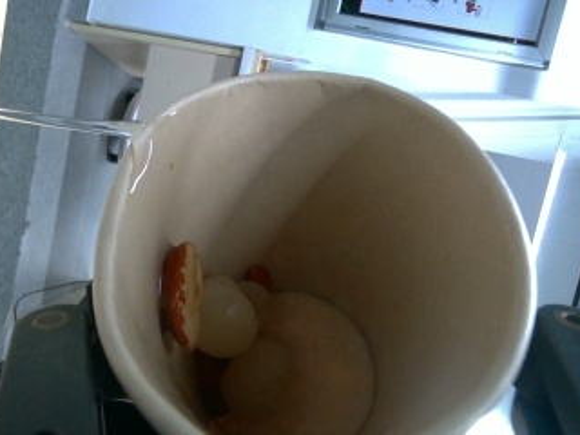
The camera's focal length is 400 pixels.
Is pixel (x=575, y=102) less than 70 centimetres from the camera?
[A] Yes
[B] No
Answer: B
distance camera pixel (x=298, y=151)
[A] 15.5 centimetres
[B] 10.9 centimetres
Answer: B
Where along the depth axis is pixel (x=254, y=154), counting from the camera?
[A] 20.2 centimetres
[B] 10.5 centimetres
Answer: B
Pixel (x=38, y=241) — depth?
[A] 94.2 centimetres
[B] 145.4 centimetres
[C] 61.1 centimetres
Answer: B
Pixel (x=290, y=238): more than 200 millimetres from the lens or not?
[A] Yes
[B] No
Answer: B
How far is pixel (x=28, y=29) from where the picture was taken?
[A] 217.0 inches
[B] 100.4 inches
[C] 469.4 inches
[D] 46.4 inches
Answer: D
